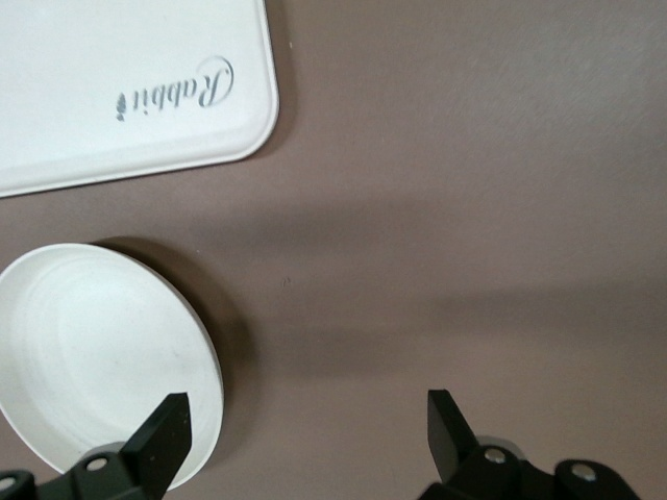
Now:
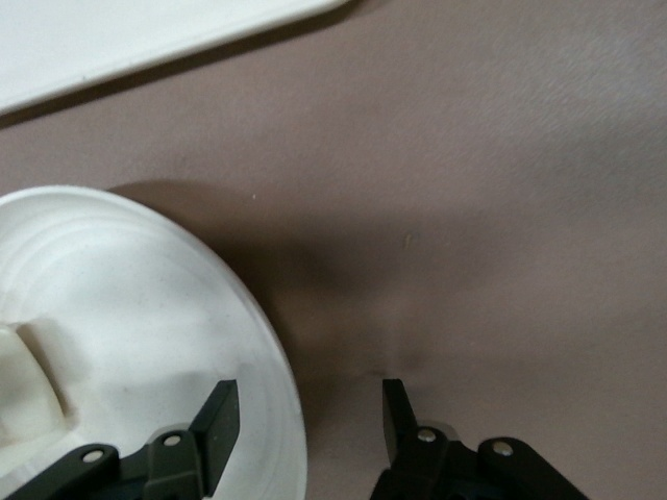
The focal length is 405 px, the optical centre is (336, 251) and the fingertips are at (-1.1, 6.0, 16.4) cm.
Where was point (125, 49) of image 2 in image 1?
[121, 163]
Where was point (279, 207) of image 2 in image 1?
[213, 258]
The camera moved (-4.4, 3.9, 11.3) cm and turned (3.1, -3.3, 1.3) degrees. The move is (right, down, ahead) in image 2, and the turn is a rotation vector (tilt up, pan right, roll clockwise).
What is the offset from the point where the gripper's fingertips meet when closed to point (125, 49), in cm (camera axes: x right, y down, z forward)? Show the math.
Same point in image 1: (121, 163)
Lens distortion: small
Corrected for the turn = (121, 163) rotated by (-3.1, 3.3, -1.3) degrees = (150, 192)
Parallax in y = 192 - 49 = 143 px
Pixels from centre = 192 - 251 = -59 px
Depth = (focal length * move down - pixels from centre * move ahead) / parallax = (405 * 3.9 - (-59) * 11.3) / 143 = (1579.5 - (-666.7)) / 143 = 2246.2 / 143 = 15.7 cm
Right of the camera ≈ -8.3 cm
Down from the camera ≈ -8.0 cm
From the fingertips = (right, down, depth) - fingertips = (-8.3, -8.0, 15.7) - (-1.1, 6.0, 16.4) = (-7.2, -14.0, -0.7) cm
Would the fingertips close on that exact spot? no
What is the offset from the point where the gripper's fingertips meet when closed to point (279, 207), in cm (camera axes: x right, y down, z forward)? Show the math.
Same point in image 1: (213, 258)
Lens distortion: small
Corrected for the turn = (213, 258) rotated by (-3.1, 3.3, -1.3) degrees = (238, 282)
Parallax in y = 282 - 207 = 75 px
Pixels from centre = 282 - 251 = 31 px
Depth = (focal length * move down - pixels from centre * move ahead) / parallax = (405 * 3.9 - 31 * 11.3) / 75 = (1579.5 - 350.3) / 75 = 1229.2 / 75 = 16.4 cm
Right of the camera = (x - centre x) * depth / focal length = (279 - 336) * 16.4 / 405 = -2.3 cm
Down from the camera = (y - centre y) * depth / focal length = (207 - 251) * 16.4 / 405 = -1.8 cm
From the fingertips = (right, down, depth) - fingertips = (-2.3, -1.8, 16.4) - (-1.1, 6.0, 16.4) = (-1.2, -7.8, 0.0) cm
Would the fingertips close on that exact spot? no
